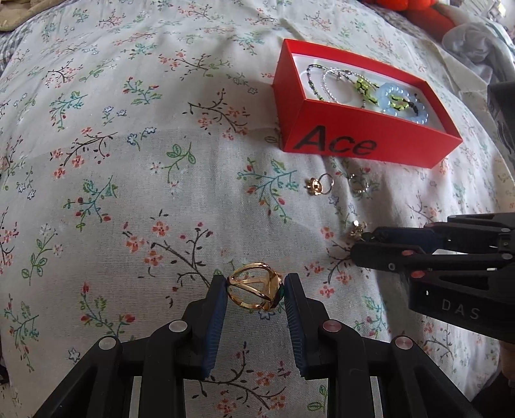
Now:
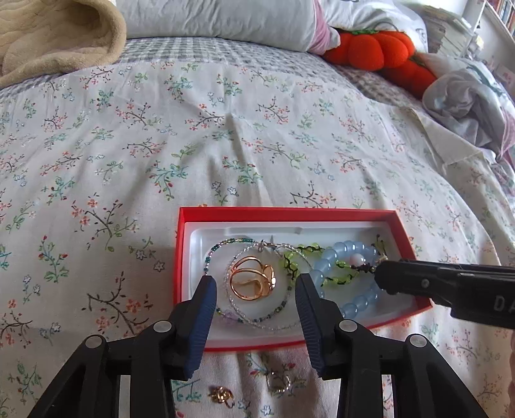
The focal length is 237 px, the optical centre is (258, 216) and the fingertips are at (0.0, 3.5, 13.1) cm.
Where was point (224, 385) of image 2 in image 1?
[316, 178]
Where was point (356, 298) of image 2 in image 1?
[410, 117]
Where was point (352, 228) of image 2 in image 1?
[398, 83]
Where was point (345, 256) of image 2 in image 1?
[397, 94]
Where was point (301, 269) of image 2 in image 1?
[370, 91]
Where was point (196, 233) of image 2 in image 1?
[295, 58]
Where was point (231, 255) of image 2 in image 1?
[321, 74]
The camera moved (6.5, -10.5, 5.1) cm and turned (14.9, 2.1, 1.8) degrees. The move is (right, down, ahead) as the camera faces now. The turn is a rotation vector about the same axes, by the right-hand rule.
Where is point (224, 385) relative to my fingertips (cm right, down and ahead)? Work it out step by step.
In image 1: (316, 178)
Lens distortion: too large to triangulate
Estimated depth ≈ 13.8 cm
Right of the camera ≈ -2.5 cm
Down from the camera ≈ 12.2 cm
From the fingertips = (right, down, depth) − fingertips = (-2.5, 12.2, 13.8) − (0.0, 3.5, 13.1) = (-2.5, 8.7, 0.7) cm
Between the fingers? no
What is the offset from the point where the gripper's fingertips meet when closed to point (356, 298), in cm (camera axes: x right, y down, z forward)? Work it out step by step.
In image 1: (410, 117)
Lens distortion: too large to triangulate
Estimated depth ≈ 14.9 cm
Right of the camera ≈ 6.9 cm
Down from the camera ≈ 5.8 cm
From the fingertips = (right, down, depth) − fingertips = (6.9, 5.8, 14.9) − (0.0, 3.5, 13.1) = (6.9, 2.3, 1.8) cm
Between the fingers? no
